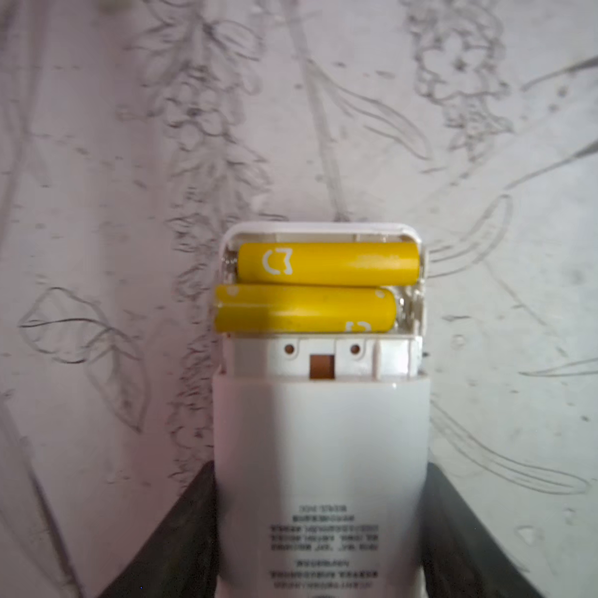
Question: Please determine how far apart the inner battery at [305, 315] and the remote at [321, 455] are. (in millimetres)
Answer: Roughly 31 mm

